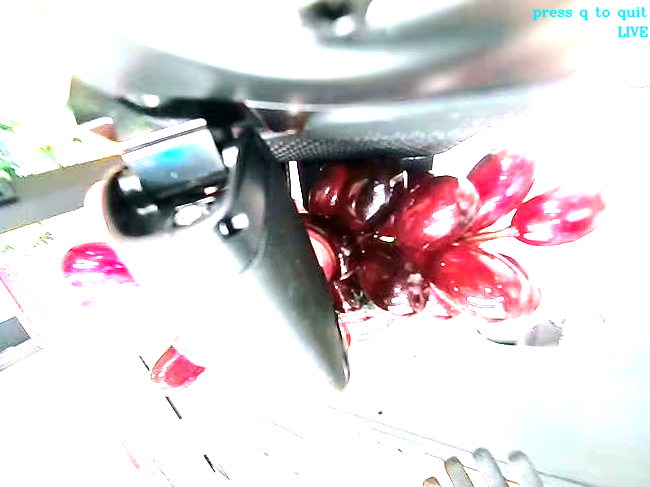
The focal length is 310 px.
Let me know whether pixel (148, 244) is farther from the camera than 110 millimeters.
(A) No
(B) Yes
A
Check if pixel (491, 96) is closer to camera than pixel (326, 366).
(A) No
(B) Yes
B
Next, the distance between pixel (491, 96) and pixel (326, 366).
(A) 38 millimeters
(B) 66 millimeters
B
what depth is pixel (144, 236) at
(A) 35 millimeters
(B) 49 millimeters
B
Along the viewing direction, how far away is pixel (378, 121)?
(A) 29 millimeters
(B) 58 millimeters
B
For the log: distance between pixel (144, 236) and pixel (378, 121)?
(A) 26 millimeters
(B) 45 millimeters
B
